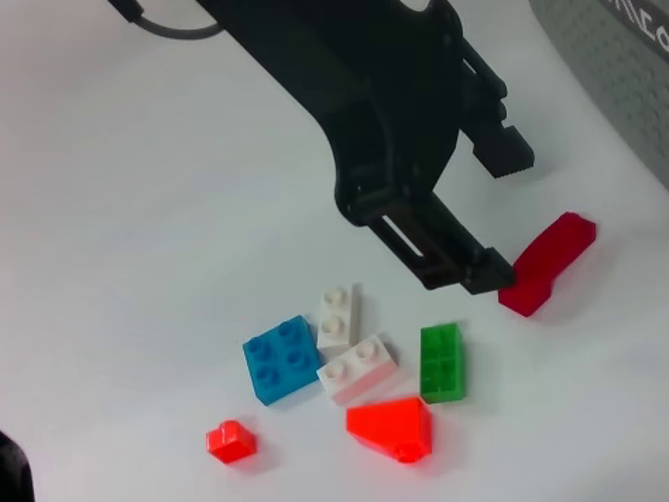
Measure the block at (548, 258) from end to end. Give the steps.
Actual span ≈ 4.9 cm
Edge pixels: (509, 308), (581, 217)
Apparent span = √((581 - 509)² + (308 - 217)²) = 116 px
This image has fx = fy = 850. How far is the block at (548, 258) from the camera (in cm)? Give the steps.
Distance = focal length × actual span / apparent span = 850 × 4.9 / 116 = 35.9 cm
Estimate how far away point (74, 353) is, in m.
0.446
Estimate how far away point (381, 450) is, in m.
0.340
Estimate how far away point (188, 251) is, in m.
0.452
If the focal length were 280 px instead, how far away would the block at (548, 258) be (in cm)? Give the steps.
Distance = focal length × actual span / apparent span = 280 × 4.9 / 116 = 11.8 cm
